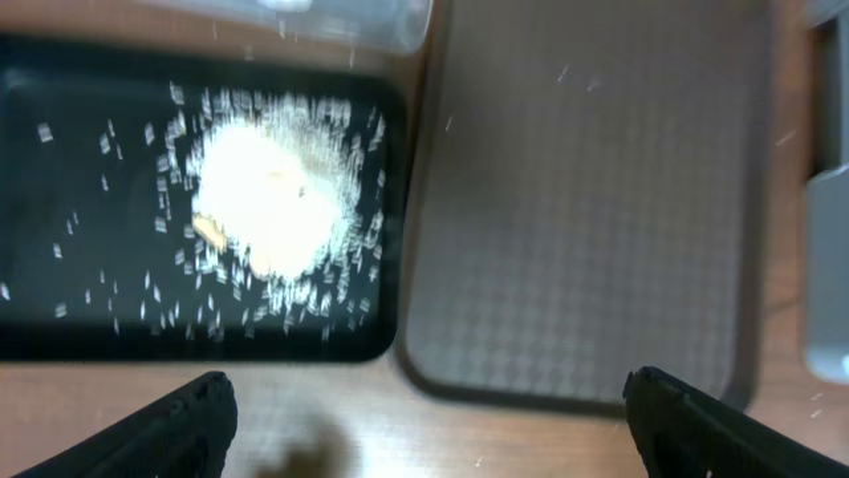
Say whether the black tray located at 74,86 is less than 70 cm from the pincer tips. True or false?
true

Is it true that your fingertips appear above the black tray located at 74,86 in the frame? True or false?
false

